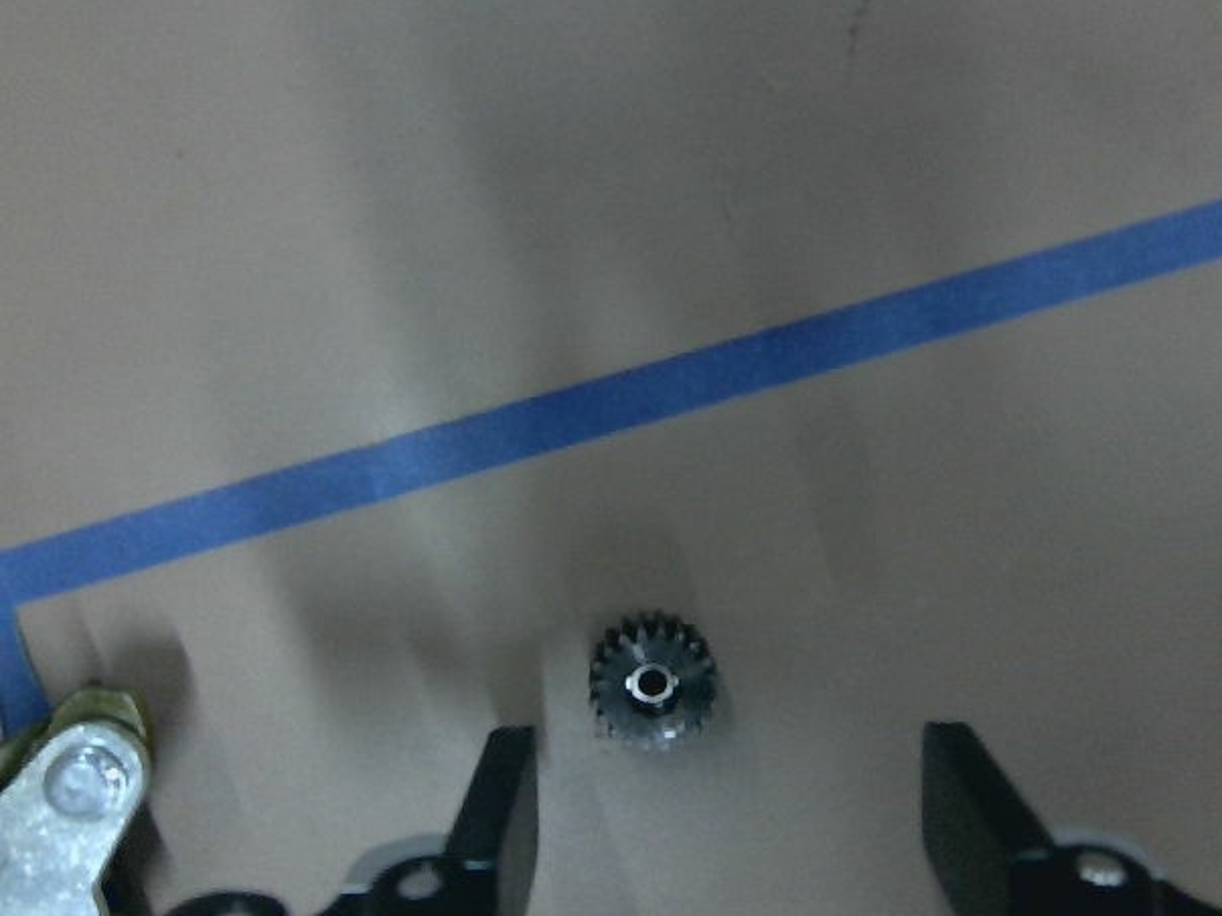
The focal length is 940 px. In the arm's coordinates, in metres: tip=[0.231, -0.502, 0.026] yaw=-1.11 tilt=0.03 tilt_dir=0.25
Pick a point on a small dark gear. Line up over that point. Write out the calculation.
Small dark gear: pixel (651, 671)
Spot straight below the gripper: (717, 723)
Error right in the image ≈ -0.013 m
Error up in the image ≈ 0.012 m
Image right, in the arm's axes = (cos(yaw), sin(yaw)) = (cos(-1.11), sin(-1.11)) = (0.445, -0.896)
Image up, in the arm's axes = (-sin(yaw), cos(yaw)) = (0.896, 0.445)
Move = error right × image right + error up × image up = -0.013 × (0.445, -0.896) + 0.012 × (0.896, 0.445) = (0.005, 0.017) m
Goal = tip + move = (0.231, -0.502) + (0.005, 0.017) = (0.236, -0.485) m
Length of the move = √(0.005² + 0.017²) = 0.018 m
Lined up to begin with (within 0.02 m)? 0.018 < 0.02, so yes
